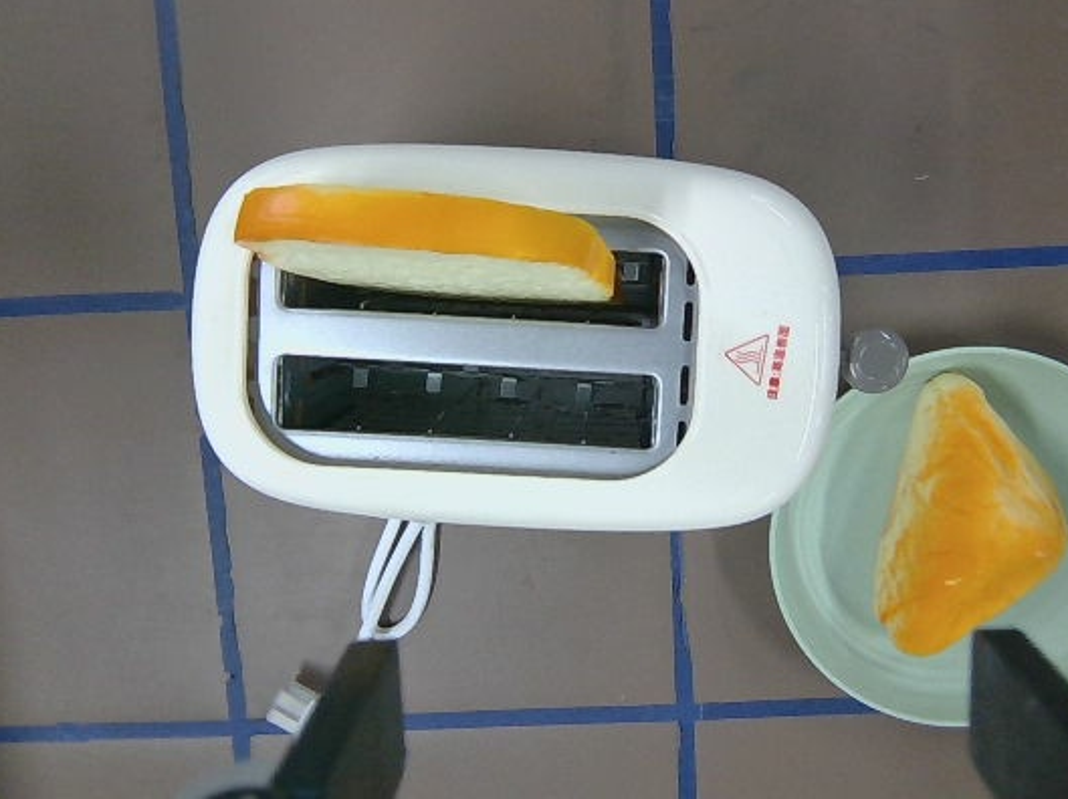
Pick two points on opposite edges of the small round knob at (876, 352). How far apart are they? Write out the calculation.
True size ~ 2.3 cm
Edge pixels: (876, 329), (876, 392)
Size in the image = 392 - 329 = 63 px
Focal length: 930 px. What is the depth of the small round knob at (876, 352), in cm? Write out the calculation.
Distance = focal length * true size / size in the image = 930 * 2.3 / 63 = 34.0 cm
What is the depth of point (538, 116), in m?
0.469
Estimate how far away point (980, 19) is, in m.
0.459
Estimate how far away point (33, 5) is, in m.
0.463
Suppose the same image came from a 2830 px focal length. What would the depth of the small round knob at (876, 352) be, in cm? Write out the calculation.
Distance = focal length * true size / size in the image = 2830 * 2.3 / 63 = 103.3 cm
